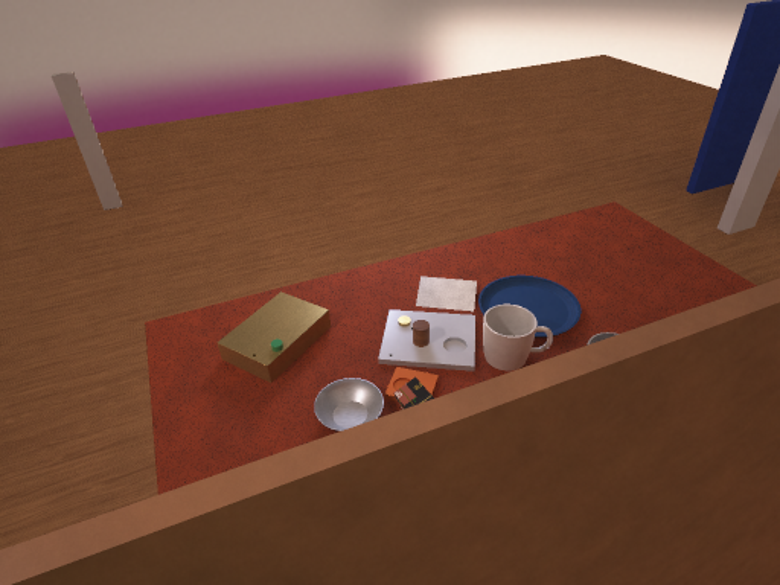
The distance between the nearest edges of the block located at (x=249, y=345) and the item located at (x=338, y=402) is 110 millimetres.
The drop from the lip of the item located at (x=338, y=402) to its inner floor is 27 millimetres.
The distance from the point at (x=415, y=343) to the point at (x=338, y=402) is 191 millimetres.
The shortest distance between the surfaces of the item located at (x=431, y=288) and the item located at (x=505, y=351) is 102 millimetres.
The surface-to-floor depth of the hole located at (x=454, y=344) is 9 millimetres.
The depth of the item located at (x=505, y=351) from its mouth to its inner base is 86 millimetres.
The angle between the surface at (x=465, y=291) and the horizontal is 18°.
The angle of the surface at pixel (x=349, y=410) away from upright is 90°.
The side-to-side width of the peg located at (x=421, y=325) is 32 millimetres.
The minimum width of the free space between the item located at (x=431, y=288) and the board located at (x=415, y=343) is 26 millimetres.
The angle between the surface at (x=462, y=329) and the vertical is 89°.
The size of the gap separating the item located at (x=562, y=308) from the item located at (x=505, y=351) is 11 millimetres.
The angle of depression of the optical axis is 37°.
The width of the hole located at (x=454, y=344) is 45 millimetres.
